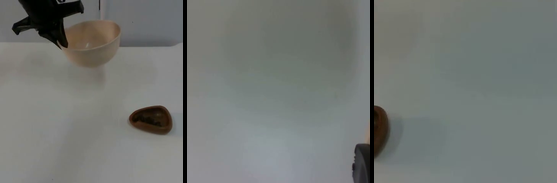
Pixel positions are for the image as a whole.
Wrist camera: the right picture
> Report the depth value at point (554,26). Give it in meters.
Approx. 0.632 meters
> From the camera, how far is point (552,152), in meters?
Approx. 0.458 meters
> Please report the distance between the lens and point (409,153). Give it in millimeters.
Approx. 472 millimeters
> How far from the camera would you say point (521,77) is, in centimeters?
Approx. 55.3 centimeters
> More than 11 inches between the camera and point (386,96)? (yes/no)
Yes
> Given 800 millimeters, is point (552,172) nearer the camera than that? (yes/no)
Yes
